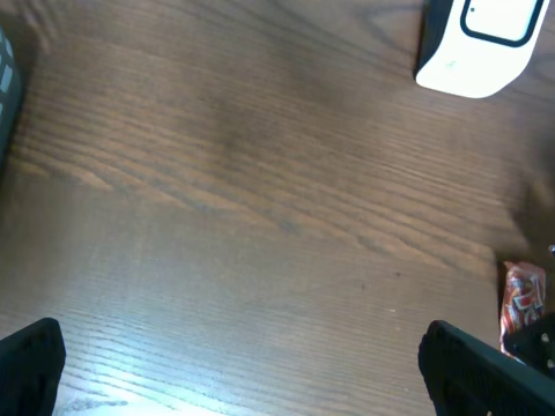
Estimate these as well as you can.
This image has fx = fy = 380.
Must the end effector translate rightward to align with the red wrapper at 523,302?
Yes
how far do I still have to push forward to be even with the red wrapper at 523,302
~23.3 centimetres
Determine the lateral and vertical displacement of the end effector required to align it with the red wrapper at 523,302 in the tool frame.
29.3 centimetres to the right, 18.4 centimetres down
